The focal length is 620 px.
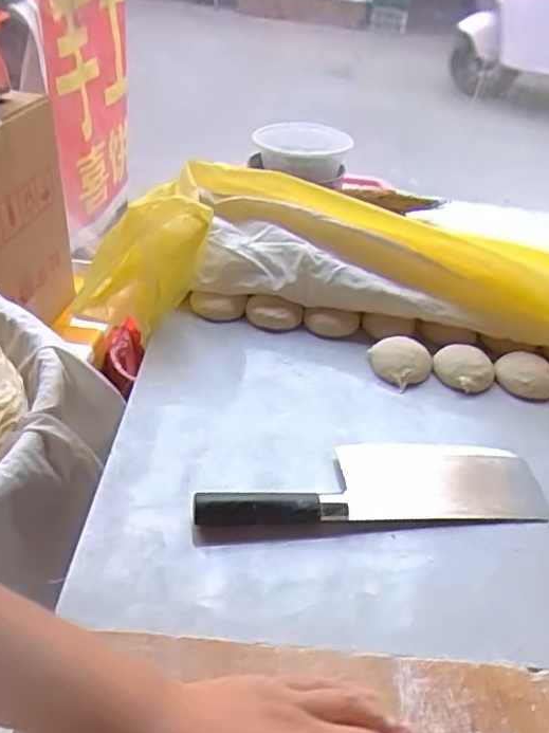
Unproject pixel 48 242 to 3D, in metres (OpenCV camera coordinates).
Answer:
(-0.412, -0.226, 1.135)

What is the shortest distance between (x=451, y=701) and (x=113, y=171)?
1665 millimetres

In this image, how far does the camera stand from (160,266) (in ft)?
2.159

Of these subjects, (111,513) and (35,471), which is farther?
(35,471)

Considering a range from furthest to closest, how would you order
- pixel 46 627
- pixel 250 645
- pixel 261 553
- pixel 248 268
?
1. pixel 248 268
2. pixel 261 553
3. pixel 250 645
4. pixel 46 627

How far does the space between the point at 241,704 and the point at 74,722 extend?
3.40 inches

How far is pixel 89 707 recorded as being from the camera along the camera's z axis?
0.313 meters

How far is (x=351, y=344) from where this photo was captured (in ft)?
2.201

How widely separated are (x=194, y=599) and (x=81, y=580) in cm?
7.7

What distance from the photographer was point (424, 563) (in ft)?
1.530

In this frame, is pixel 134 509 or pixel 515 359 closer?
pixel 134 509

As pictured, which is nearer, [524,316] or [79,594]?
[79,594]

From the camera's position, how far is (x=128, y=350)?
48.17 inches

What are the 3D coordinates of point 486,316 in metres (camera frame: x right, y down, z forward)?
(0.242, -0.057, 0.704)

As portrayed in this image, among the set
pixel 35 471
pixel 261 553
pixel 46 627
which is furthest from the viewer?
pixel 35 471

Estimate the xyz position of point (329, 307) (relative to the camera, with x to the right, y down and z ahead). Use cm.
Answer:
(6.0, -6.5, 67.5)

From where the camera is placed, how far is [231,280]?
672mm

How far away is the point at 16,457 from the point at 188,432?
0.182 meters

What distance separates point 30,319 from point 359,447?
0.462m

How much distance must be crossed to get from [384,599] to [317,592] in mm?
47

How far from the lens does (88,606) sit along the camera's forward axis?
41.1 centimetres

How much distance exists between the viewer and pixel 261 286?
2.212 feet

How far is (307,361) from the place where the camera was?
64.6 centimetres
